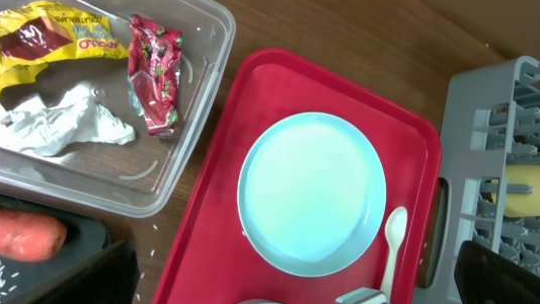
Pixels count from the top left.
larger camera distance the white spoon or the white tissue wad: The white spoon.
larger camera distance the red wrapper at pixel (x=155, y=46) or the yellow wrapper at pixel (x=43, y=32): The red wrapper.
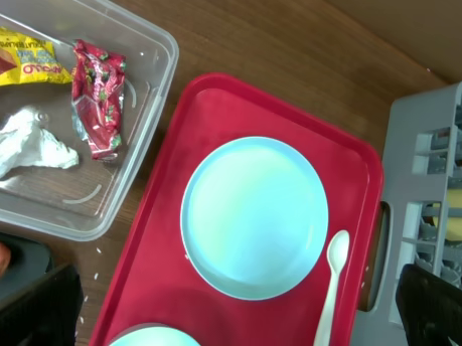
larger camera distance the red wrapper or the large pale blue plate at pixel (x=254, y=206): The large pale blue plate.
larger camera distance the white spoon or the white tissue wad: The white spoon.
